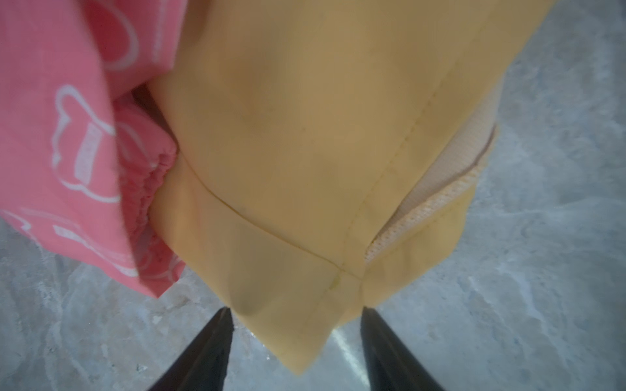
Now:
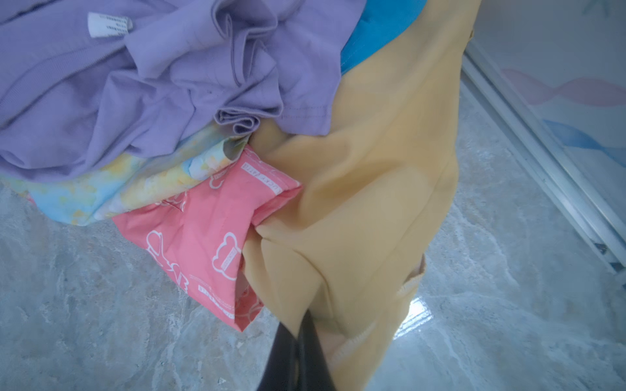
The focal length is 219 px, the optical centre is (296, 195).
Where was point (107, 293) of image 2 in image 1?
out of view
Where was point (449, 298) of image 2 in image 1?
[544, 215]
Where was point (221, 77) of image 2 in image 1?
out of view
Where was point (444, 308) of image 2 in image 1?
[530, 236]
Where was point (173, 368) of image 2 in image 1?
[69, 355]
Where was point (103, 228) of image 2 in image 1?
out of view
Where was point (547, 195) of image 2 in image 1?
out of view
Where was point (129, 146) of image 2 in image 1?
out of view
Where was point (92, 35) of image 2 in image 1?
out of view
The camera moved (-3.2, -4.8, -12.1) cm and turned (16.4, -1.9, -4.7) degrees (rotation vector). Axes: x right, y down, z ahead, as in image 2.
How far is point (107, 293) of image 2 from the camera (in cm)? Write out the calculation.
In image 1: out of view, so can't triangulate
Depth by eye ≈ 27.6 cm
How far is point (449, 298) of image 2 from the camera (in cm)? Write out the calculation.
In image 1: (544, 215)
Lens distortion: small
Corrected for the turn = (544, 215) rotated by (-16.4, 1.9, 4.7) degrees = (579, 308)
Parallax in x = 579 − 449 = 130 px
Pixels from centre = 579 − 296 = 283 px
Depth = (focal length × move right − pixels from centre × move ahead) ÷ parallax = (219 × (-3.2) − 283 × (-12.1)) ÷ 130 = (-700.8 − (-3424.3)) ÷ 130 = 2723.5 ÷ 130 = 20.9 cm
